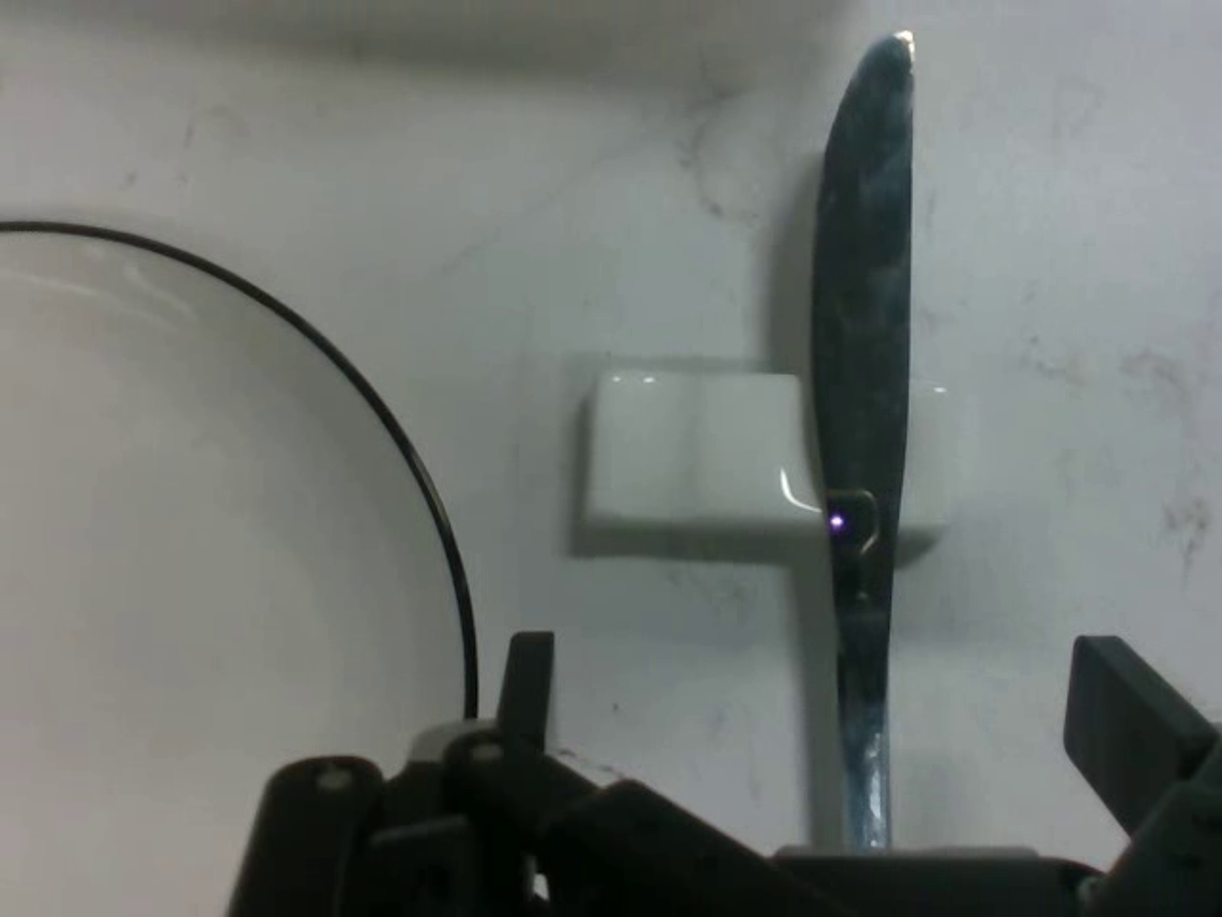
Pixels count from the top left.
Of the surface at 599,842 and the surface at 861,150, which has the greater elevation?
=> The surface at 599,842.
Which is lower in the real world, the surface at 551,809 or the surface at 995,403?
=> The surface at 995,403.
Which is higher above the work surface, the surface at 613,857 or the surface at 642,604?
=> The surface at 613,857.
